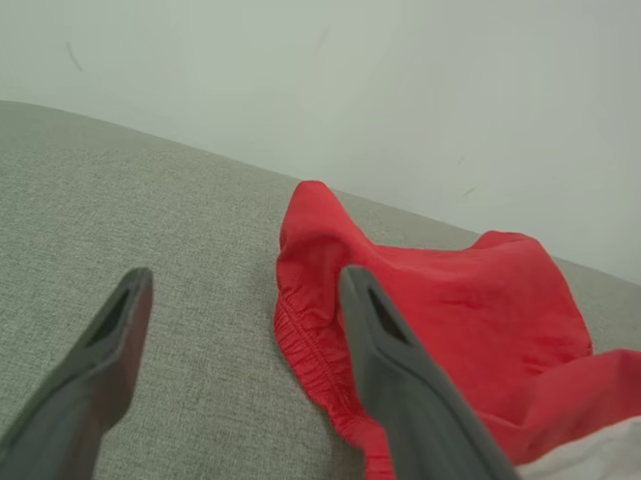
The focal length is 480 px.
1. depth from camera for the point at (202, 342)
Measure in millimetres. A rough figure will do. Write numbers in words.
two hundred twenty-eight millimetres
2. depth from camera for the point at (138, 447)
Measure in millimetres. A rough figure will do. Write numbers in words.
one hundred seventy-eight millimetres
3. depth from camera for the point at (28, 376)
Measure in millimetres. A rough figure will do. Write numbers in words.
one hundred eighty-one millimetres
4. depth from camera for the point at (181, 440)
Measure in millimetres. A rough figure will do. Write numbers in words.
one hundred eighty-seven millimetres
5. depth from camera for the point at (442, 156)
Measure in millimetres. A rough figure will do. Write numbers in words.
six hundred thirty-five millimetres
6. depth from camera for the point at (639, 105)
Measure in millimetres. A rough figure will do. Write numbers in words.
six hundred twenty millimetres
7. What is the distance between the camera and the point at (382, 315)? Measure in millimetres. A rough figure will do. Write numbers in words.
ninety-three millimetres
